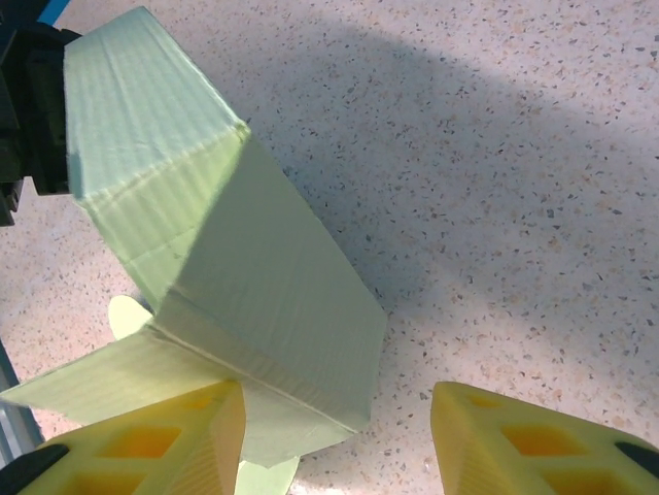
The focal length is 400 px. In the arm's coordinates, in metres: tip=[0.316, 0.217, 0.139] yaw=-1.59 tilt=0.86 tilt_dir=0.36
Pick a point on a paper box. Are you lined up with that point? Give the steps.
Paper box: pixel (262, 304)
Spot straight below the gripper: (436, 394)
Gap right in the picture ≈ -0.012 m
Gap up in the picture ≈ 0.021 m
Picture right, in the arm's axes = (cos(yaw), sin(yaw)) = (cos(-1.59), sin(-1.59)) = (-0.019, -1.000)
Picture up, in the arm's axes = (-sin(yaw), cos(yaw)) = (1.000, -0.019)
Move = gap right · picture right + gap up · picture up = -0.012 · (-0.019, -1.000) + 0.021 · (1.000, -0.019) = (0.021, 0.012) m
New position = tip + move = (0.316, 0.217) + (0.021, 0.012) = (0.337, 0.229) m
Distance to move = √(0.021² + 0.012²) = 0.024 m
Lined up (within 0.02 m)? 0.024 ≥ 0.02, so no
